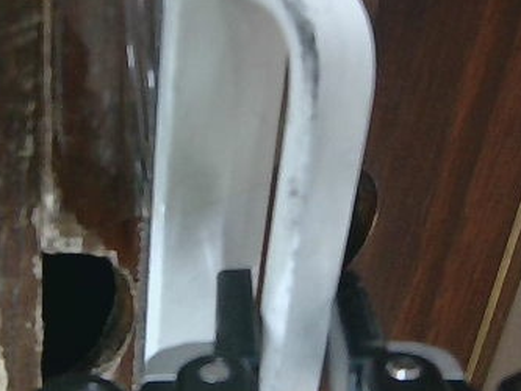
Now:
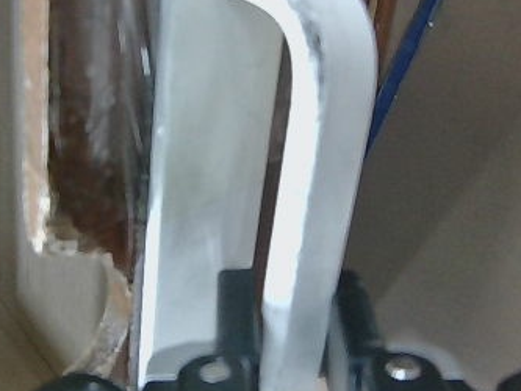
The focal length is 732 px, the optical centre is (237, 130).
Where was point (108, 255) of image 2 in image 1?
moved
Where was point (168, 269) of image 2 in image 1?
moved
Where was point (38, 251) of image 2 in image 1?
moved
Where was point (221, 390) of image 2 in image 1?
on the gripper
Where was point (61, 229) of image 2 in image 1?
moved
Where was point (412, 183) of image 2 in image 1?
out of view
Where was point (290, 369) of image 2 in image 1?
moved
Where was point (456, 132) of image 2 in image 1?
out of view
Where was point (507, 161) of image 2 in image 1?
out of view
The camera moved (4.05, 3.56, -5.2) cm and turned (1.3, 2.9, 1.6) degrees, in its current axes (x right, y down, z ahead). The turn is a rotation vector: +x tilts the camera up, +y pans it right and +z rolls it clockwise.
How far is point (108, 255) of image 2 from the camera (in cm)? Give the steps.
Match in image 1: it moved, so can't triangulate
Depth by eye ≈ 14.7 cm
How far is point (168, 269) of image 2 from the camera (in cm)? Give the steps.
Match in image 1: it moved, so can't triangulate
Depth by eye ≈ 15.2 cm
